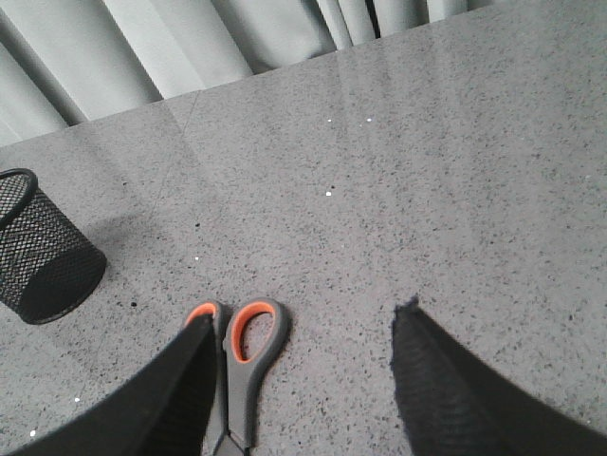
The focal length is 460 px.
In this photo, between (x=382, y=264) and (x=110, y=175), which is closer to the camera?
(x=382, y=264)

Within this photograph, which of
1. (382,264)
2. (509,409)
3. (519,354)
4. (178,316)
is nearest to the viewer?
(509,409)

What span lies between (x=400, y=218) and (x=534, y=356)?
12.9 cm

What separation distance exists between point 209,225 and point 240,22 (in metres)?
0.316

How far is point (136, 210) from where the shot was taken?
456 mm

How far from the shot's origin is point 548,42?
43.8cm

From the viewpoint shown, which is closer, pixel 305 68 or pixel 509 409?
pixel 509 409

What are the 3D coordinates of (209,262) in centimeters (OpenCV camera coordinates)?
(-7.8, 3.5, 36.9)

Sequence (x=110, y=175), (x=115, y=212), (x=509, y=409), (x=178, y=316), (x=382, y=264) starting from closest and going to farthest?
1. (x=509, y=409)
2. (x=382, y=264)
3. (x=178, y=316)
4. (x=115, y=212)
5. (x=110, y=175)

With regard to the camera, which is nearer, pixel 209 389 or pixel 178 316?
pixel 209 389

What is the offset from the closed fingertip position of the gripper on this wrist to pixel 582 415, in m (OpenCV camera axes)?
(0.126, 0.058, 0.097)

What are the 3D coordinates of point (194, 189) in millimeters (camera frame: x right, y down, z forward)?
(-109, -28, 451)

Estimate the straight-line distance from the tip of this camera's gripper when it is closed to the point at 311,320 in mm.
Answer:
185

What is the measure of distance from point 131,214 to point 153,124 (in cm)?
17.2

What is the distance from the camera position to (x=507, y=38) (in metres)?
0.465

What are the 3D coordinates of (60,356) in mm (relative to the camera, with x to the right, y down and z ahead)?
(-182, 102, 345)

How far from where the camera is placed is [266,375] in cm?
28.1

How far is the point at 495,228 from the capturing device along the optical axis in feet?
0.998

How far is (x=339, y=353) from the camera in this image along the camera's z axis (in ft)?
0.905

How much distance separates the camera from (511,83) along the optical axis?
41.1cm

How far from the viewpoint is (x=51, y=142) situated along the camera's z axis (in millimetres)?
640

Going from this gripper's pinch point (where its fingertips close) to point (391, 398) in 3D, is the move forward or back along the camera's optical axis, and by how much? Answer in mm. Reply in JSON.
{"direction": "forward", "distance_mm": 131}

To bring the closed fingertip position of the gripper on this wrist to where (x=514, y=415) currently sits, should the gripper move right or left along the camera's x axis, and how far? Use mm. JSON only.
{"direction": "right", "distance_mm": 29}

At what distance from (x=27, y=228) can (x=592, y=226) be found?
371mm

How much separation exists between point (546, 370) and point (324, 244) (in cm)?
16.2

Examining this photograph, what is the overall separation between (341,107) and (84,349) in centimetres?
31.5

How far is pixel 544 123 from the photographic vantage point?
360 mm
